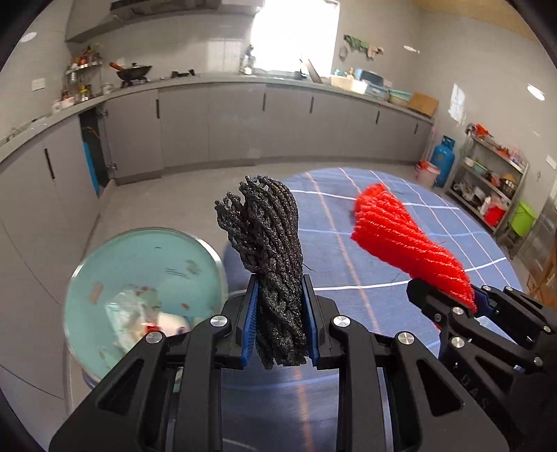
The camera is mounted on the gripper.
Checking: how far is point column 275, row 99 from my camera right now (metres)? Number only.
1.484
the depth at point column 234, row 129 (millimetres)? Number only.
1542
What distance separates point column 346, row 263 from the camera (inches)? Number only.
9.8
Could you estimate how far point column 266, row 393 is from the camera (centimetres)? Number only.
12.8
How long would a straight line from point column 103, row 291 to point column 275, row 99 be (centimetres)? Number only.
169.4
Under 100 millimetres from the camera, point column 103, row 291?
No
